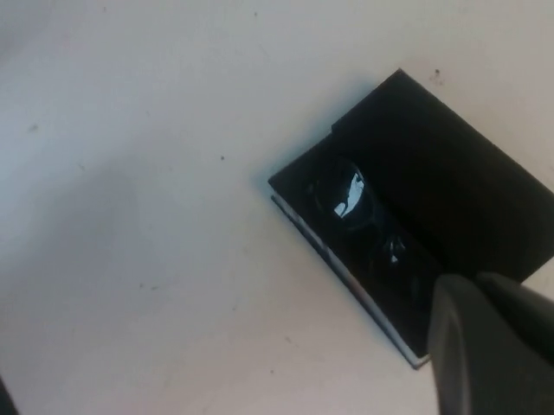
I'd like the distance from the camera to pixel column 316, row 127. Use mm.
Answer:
435 mm
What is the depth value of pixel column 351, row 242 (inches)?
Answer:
14.3 in
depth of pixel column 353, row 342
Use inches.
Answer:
14.0 in
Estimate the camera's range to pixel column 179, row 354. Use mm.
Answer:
377 mm
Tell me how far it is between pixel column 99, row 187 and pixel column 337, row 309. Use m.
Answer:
0.233 m
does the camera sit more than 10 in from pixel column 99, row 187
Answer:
yes
